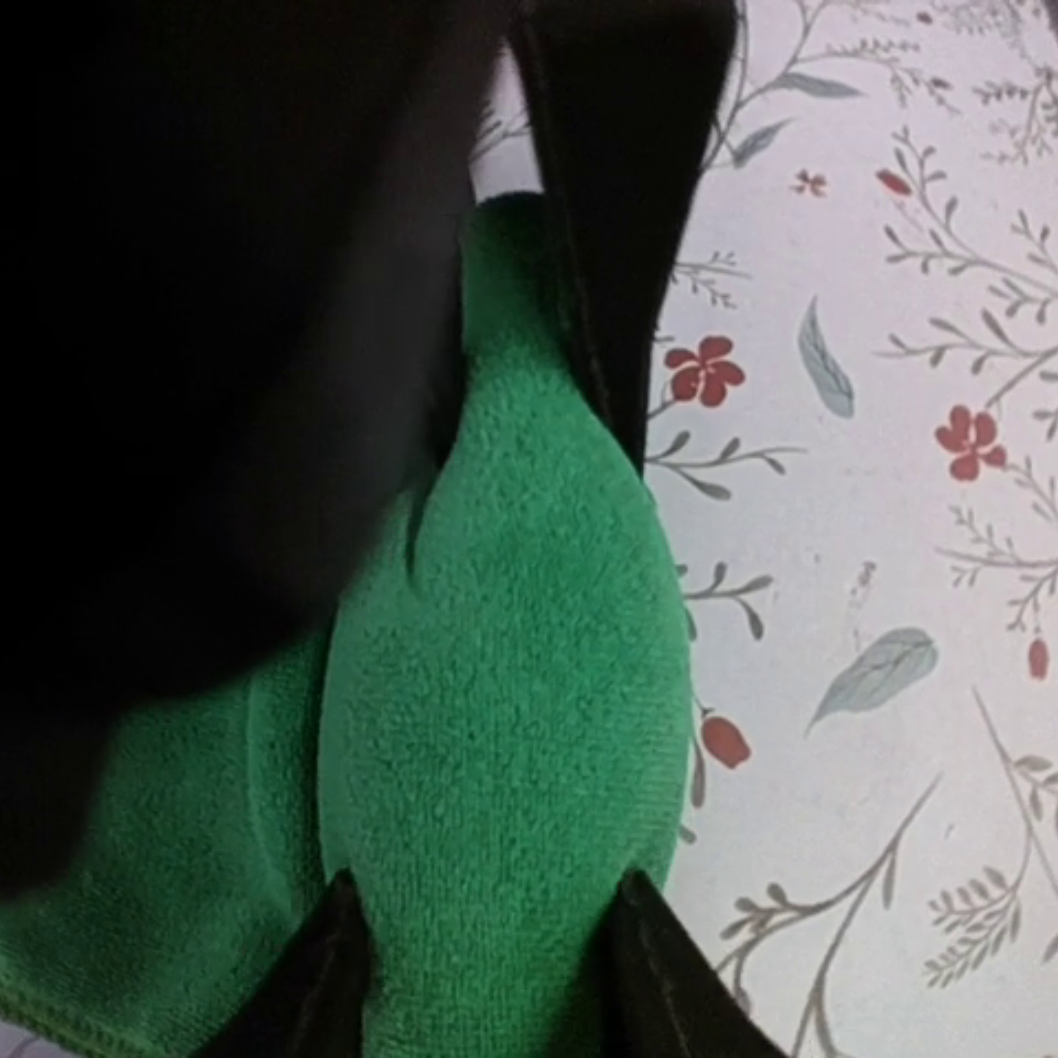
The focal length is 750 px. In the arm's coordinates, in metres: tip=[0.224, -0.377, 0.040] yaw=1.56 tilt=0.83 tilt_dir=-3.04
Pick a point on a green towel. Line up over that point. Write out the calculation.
Green towel: at (505, 737)
Spot straight below the gripper: (490, 898)
Error right in the image: about 0.005 m
Error up in the image: about 0.021 m
Image right, in the arm's axes = (cos(yaw), sin(yaw)) = (cos(1.56), sin(1.56)) = (0.011, 1.000)
Image up, in the arm's axes = (-sin(yaw), cos(yaw)) = (-1.000, 0.011)
Move = error right * image right + error up * image up = 0.005 * (0.011, 1.000) + 0.021 * (-1.000, 0.011) = (-0.021, 0.005) m
New position = tip + move = (0.224, -0.377) + (-0.021, 0.005) = (0.203, -0.372) m
Length of the move = sqrt((-0.021)^2 + 0.005^2) = 0.022 m
Lined up before the move (within 0.02 m)? 0.022 >= 0.02, so no
